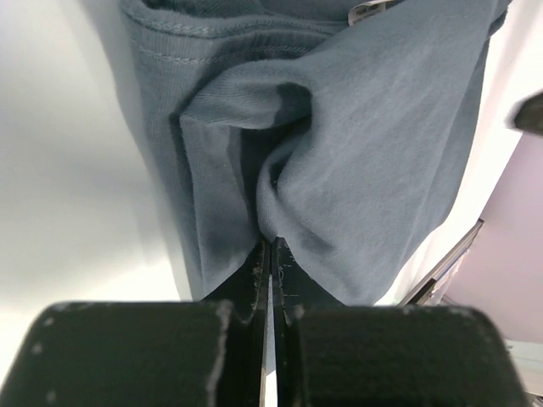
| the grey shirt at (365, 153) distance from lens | 135 mm |
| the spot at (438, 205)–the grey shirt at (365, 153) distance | 160 mm |
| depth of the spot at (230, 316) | 39 mm |
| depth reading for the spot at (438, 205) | 263 mm |
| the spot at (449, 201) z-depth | 277 mm |
